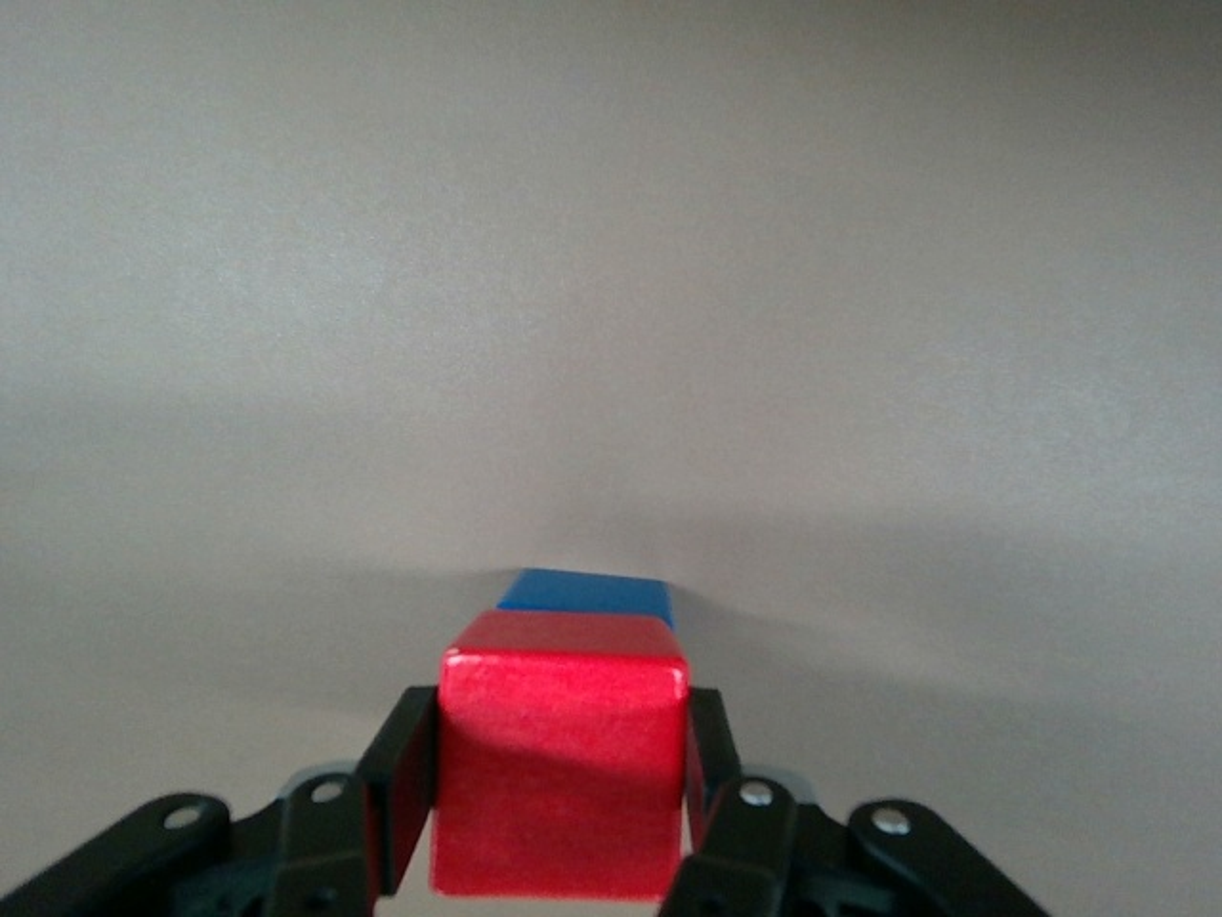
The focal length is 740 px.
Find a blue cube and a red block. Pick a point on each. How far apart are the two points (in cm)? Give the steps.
Blue cube: pixel (596, 591), depth ≈ 22.9 cm
Red block: pixel (560, 774), depth ≈ 14.5 cm
Gap across the image ≈ 2.2 cm
Depth gap = 22.9 − 14.5 = 8.4 cm
Distance = √(gap across the image² + depth gap²) = √(2.2² + 8.4²) = 8.7 cm
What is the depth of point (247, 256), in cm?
24.0
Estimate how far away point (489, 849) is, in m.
0.144
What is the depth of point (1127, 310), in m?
0.232
